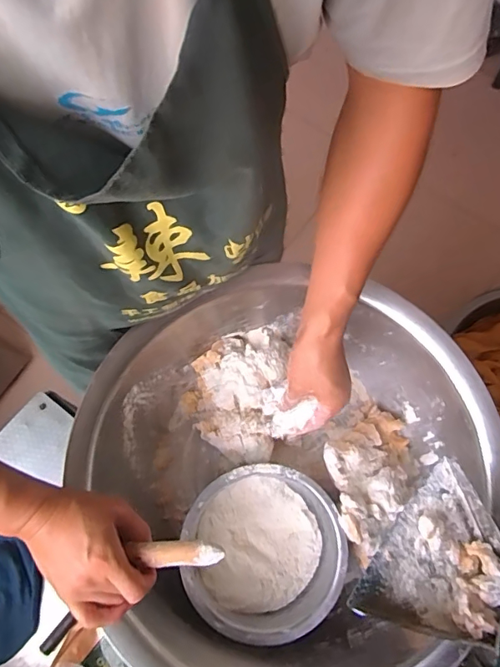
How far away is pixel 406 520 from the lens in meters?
0.453

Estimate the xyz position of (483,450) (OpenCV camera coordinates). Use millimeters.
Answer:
(257, 129, 521)

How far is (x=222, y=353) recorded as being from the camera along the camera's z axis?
60.9 centimetres

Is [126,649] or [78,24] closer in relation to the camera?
[78,24]

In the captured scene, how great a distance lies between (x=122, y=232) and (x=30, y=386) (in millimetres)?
1200

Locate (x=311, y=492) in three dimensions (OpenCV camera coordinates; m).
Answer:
(0.074, 0.189, 0.565)

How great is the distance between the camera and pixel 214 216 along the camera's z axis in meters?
0.340

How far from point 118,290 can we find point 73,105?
0.169 meters

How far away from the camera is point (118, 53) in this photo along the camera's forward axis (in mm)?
227

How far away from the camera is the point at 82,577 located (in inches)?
16.47

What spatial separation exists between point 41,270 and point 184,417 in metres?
0.327

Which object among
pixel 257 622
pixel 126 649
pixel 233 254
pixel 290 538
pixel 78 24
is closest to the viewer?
pixel 78 24

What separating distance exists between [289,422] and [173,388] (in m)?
0.165

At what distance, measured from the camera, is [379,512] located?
550 mm

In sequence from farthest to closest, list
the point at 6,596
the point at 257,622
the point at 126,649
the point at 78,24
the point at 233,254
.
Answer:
the point at 6,596
the point at 257,622
the point at 126,649
the point at 233,254
the point at 78,24

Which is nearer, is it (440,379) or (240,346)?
(440,379)

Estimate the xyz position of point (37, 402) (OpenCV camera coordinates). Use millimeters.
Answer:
(-384, 126, 860)

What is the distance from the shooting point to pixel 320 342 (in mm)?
485

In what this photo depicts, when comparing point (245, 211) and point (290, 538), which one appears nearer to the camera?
point (245, 211)

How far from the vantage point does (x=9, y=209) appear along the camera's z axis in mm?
287

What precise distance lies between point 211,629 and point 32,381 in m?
1.065

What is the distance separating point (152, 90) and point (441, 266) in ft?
4.708

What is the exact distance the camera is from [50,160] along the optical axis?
0.248 meters
